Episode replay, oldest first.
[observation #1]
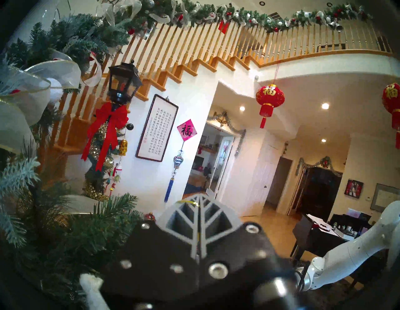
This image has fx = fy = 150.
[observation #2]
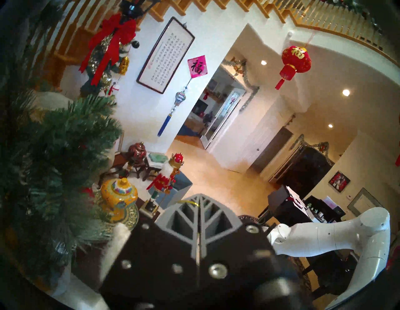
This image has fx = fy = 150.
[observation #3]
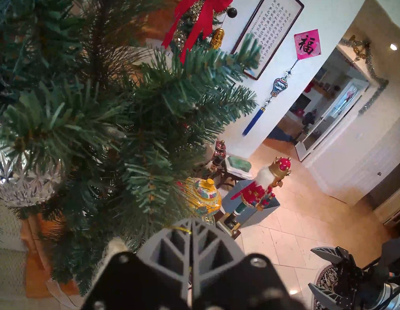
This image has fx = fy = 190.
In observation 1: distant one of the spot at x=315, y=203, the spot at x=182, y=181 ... The spot at x=315, y=203.
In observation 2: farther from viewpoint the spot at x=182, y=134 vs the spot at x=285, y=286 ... The spot at x=182, y=134.
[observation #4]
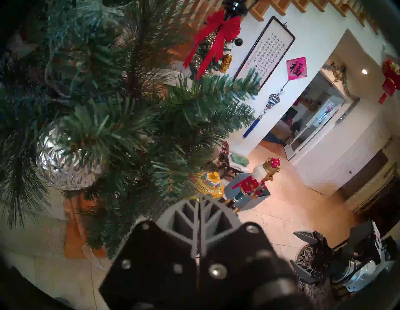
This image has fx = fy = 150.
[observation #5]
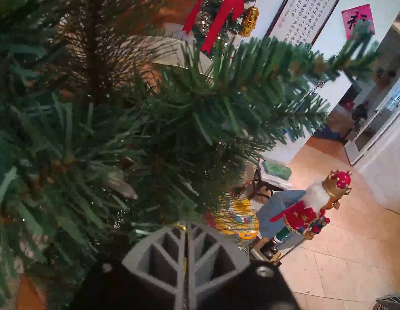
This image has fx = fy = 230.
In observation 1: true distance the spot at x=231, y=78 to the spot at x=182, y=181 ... 1.63 m.
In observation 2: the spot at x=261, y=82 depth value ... 3.61 m.
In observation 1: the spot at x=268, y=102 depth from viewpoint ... 2.02 m.
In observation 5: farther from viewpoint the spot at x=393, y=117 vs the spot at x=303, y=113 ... The spot at x=393, y=117.
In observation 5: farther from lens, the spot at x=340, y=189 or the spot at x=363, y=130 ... The spot at x=363, y=130.
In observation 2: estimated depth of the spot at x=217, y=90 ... 4.15 m.
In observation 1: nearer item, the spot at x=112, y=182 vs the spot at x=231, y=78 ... The spot at x=112, y=182.
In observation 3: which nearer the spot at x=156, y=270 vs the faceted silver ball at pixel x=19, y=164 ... The spot at x=156, y=270.
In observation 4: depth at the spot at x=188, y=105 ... 0.16 m.
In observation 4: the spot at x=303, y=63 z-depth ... 1.37 m.
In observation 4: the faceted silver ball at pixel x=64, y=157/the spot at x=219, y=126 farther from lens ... The spot at x=219, y=126.
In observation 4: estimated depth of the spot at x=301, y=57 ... 1.34 m.
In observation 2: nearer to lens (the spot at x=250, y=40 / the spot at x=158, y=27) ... The spot at x=158, y=27.
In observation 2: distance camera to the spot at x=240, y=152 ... 4.03 m.
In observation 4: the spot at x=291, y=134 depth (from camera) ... 4.02 m.
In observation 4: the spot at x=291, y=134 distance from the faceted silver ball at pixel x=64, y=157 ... 4.76 m.
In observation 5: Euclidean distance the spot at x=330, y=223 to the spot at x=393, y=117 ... 2.18 m.
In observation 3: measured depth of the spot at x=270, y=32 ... 1.40 m.
